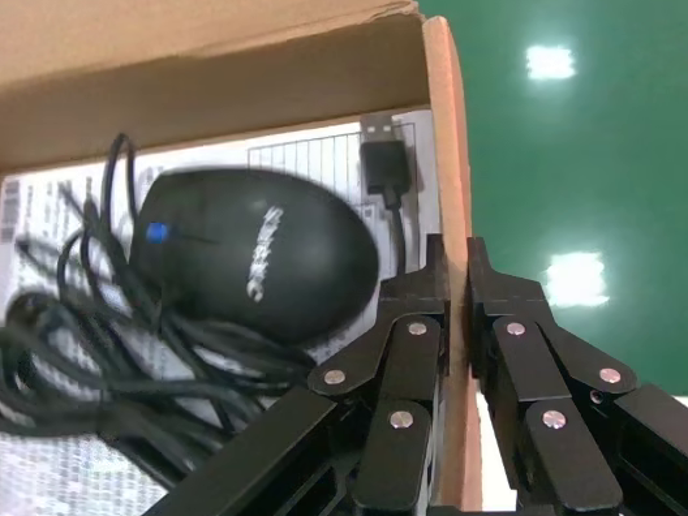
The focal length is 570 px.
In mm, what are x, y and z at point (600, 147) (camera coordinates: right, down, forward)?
(589, -254, 1235)

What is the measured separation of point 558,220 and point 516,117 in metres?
0.289

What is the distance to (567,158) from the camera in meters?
1.244

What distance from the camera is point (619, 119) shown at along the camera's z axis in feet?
4.098

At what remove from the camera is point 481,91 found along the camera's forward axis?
53.85 inches

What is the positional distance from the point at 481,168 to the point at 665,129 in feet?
1.424

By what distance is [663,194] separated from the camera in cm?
115.4

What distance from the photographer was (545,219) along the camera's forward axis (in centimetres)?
120.2

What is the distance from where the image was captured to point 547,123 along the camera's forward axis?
1292mm

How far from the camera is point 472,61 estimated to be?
140.8 centimetres

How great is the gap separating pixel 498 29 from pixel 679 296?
0.812 metres

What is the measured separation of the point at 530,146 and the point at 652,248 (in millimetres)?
358

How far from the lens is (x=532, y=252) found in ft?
3.869

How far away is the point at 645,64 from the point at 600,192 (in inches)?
14.87

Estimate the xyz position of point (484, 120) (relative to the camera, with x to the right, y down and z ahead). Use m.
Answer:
(0.340, -0.333, 1.335)

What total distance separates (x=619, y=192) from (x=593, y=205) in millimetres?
67

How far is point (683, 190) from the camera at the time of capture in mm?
1146

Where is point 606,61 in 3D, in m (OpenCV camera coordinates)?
(0.646, -0.485, 1.314)
